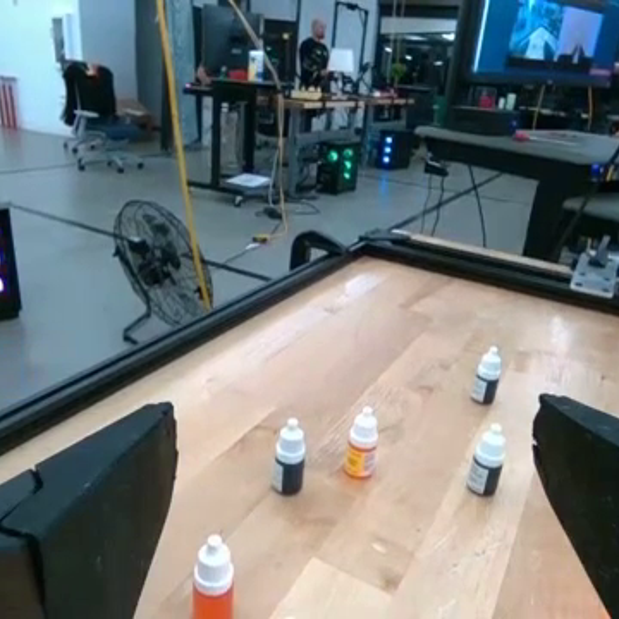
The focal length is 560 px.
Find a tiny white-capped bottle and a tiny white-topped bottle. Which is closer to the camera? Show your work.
Tiny white-capped bottle: pixel (489, 458), depth ~ 35.4 cm
Tiny white-topped bottle: pixel (489, 372), depth ~ 45.9 cm
Compare the depths: 35.4 < 45.9
Closer to the camera: tiny white-capped bottle
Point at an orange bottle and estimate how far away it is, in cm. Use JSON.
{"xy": [214, 575], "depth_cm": 25.3}
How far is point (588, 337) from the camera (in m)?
0.611
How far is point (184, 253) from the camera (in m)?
2.059
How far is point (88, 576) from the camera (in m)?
0.071
